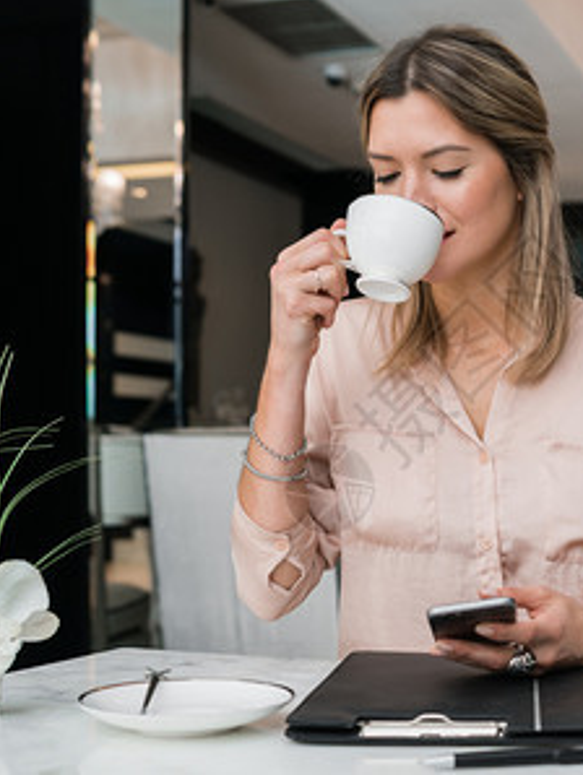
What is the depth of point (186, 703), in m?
0.93
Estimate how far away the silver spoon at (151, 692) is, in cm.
94.9
